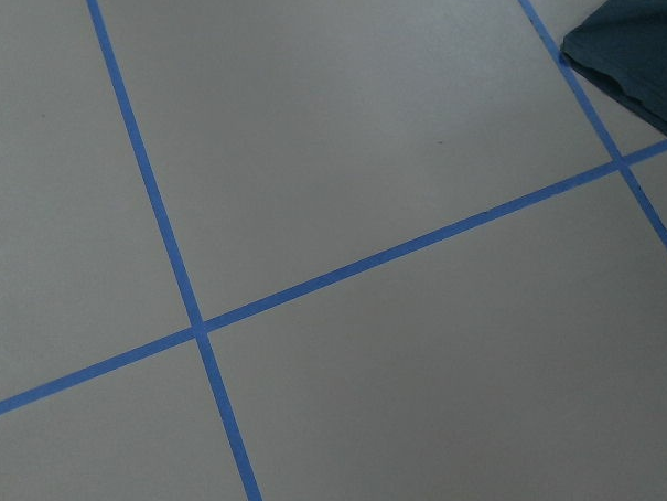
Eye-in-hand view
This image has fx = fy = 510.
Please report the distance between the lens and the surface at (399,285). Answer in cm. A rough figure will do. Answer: 44 cm
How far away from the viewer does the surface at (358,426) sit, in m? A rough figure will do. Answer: 0.41 m
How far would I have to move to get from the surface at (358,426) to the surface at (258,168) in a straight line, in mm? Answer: 238 mm
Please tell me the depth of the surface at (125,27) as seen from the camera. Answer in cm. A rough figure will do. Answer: 50 cm
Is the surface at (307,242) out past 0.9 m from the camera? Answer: No
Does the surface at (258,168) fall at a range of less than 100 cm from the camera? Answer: Yes
